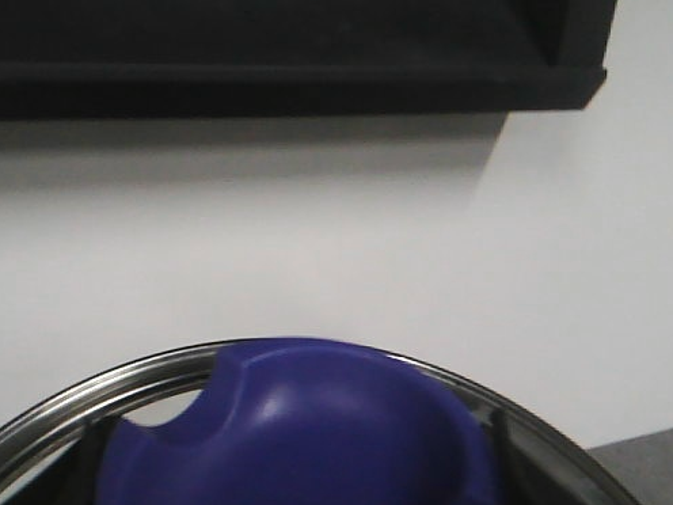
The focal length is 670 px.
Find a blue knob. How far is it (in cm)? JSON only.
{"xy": [320, 494], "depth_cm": 10.9}
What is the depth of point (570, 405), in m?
0.544
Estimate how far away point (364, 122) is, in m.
0.405
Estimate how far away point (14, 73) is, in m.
0.276
